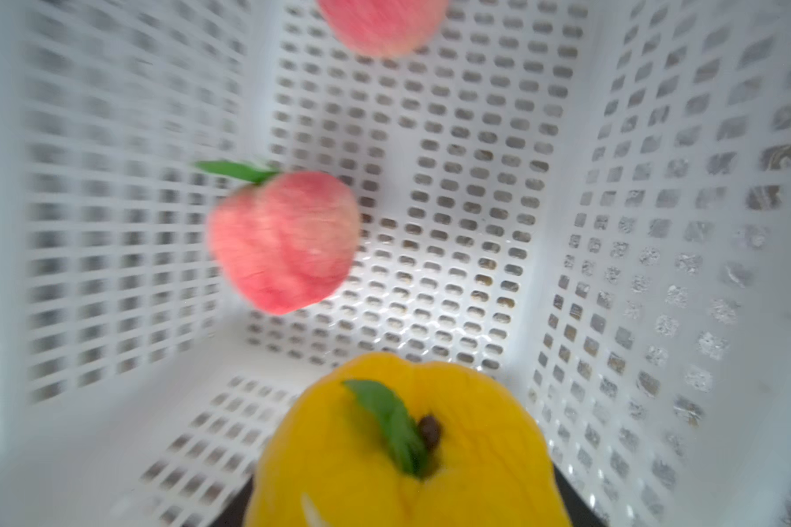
Seen from the wrist camera, the white basket @ <684, 228> is offset from the fingertips by 9.9 centimetres to the right.
The camera sees the white basket @ <684, 228> at a depth of 10.7 centimetres.
